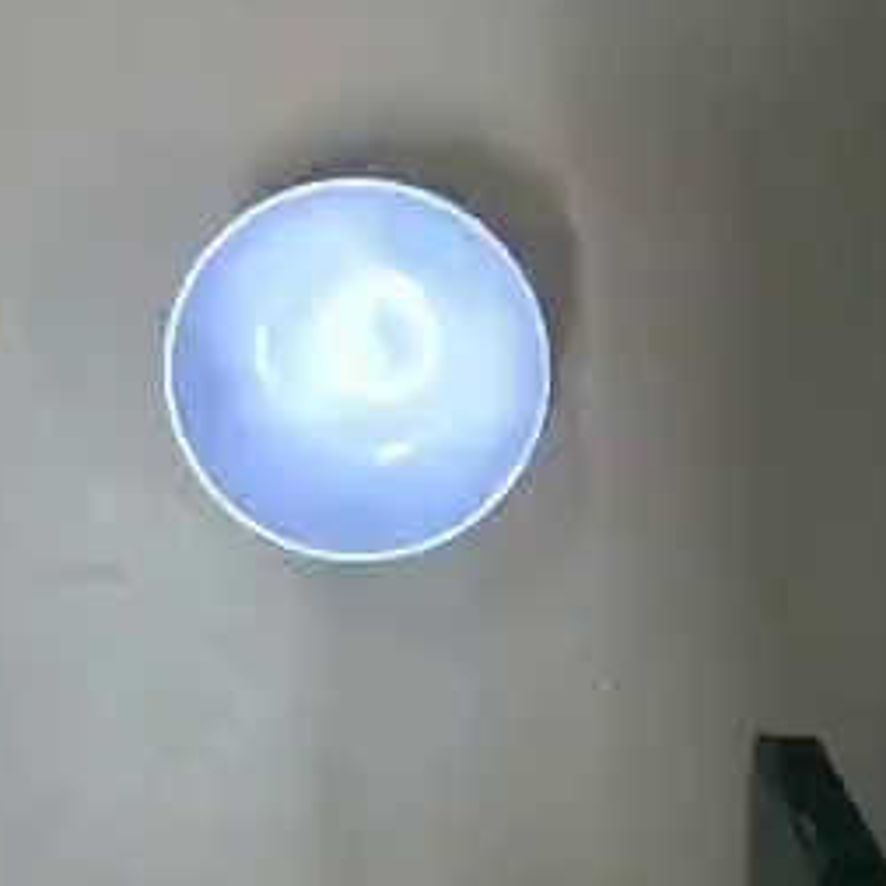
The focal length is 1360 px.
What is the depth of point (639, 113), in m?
0.521
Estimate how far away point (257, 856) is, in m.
0.551
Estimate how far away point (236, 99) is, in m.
0.523
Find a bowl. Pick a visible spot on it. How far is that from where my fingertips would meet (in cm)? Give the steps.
Where the fingertips would meet: at (358, 758), depth ≈ 15.6 cm
Bowl: at (358, 334), depth ≈ 52.1 cm
Ahead = object depth - fingertip depth = 52.1 - 15.6 = 36.5 cm
Right of the fingertips ≈ -1.9 cm
Down from the fingertips ≈ -4.4 cm
Straight-line distance = sqrt(ahead^2 + right^2 + down^2) = sqrt(36.5^2 + (-1.9)^2 + (-4.4)^2) = 36.8 cm
